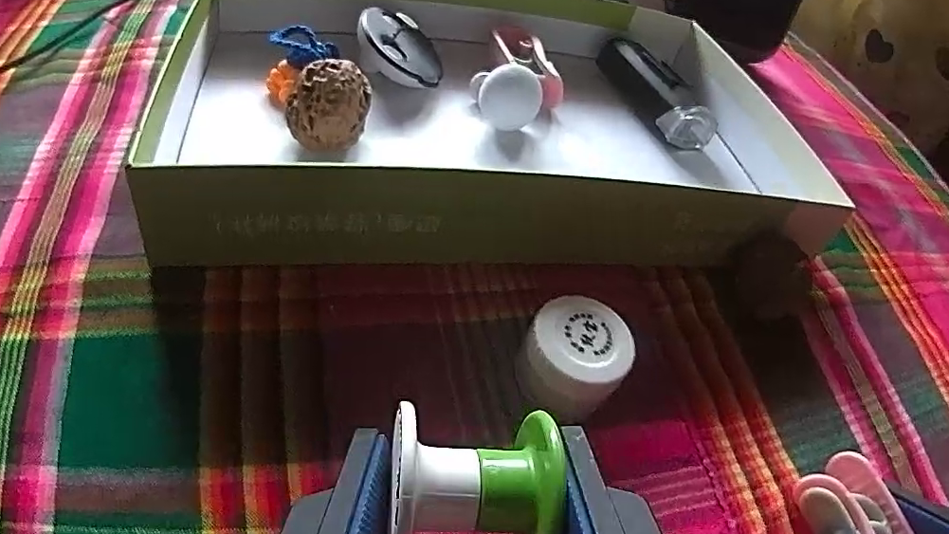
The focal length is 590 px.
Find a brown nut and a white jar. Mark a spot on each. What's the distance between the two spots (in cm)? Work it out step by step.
Brown nut: pixel (772, 273), depth ≈ 17.6 cm
White jar: pixel (576, 355), depth ≈ 13.7 cm
Offset across the image ≈ 7.8 cm
Depth offset = 17.6 − 13.7 = 3.9 cm
Straight-line distance = √(offset across the image² + depth offset²) = √(7.8² + 3.9²) = 8.7 cm
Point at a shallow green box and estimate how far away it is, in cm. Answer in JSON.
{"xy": [468, 221], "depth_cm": 15.6}
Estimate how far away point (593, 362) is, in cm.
13.7
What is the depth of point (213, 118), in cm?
19.1
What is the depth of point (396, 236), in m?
0.156
